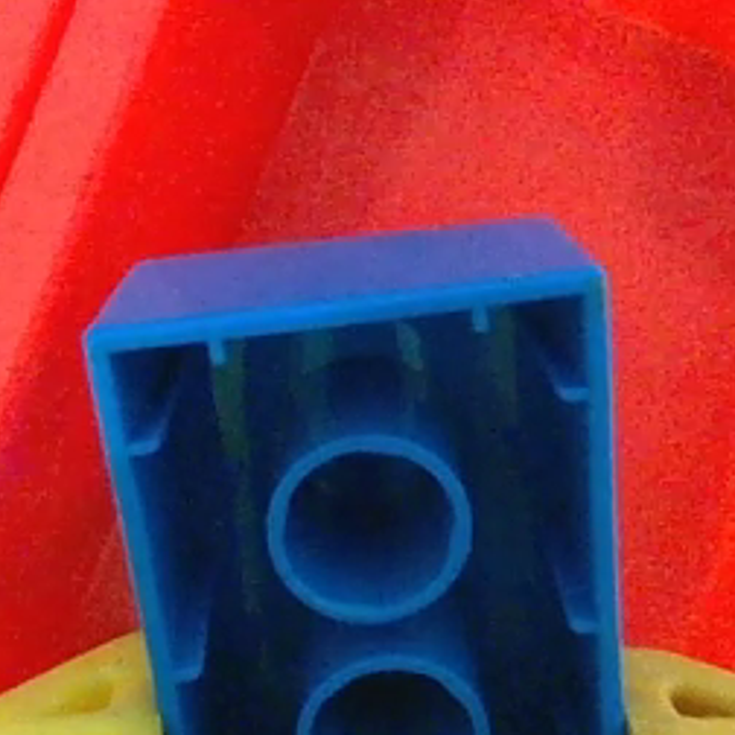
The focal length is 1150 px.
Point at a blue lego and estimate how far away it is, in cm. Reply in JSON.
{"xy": [354, 424], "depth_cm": 7.6}
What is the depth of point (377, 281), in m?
0.073
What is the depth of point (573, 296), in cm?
7.2
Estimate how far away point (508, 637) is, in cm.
9.0
